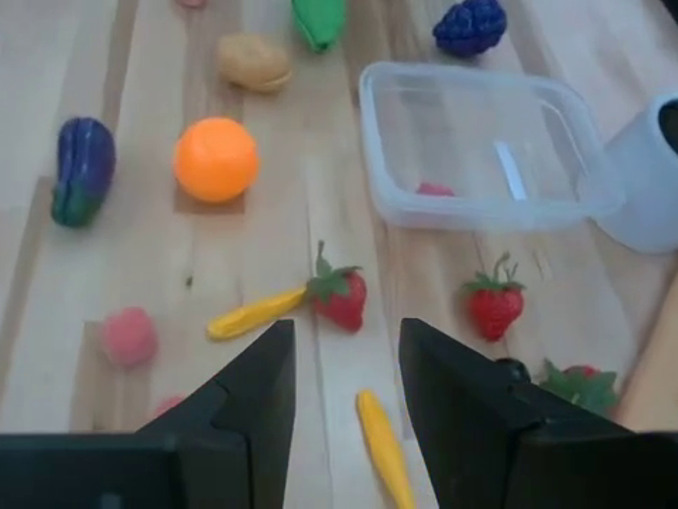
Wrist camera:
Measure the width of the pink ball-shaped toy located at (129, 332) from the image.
2.6 cm
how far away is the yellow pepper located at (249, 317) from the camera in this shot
26.6 cm
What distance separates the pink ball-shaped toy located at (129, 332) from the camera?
23.7 cm
